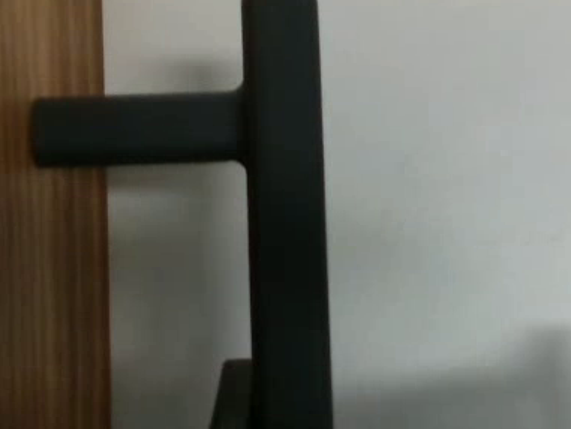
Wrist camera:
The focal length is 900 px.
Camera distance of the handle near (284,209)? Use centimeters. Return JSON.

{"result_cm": 15.6}

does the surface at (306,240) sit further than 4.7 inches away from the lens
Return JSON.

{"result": true}

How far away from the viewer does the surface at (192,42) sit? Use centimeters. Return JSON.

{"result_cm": 22.5}

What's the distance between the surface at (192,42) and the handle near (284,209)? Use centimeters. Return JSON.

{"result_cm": 8.2}

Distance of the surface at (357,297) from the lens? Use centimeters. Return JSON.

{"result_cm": 21.3}

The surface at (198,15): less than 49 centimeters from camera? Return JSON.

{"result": true}

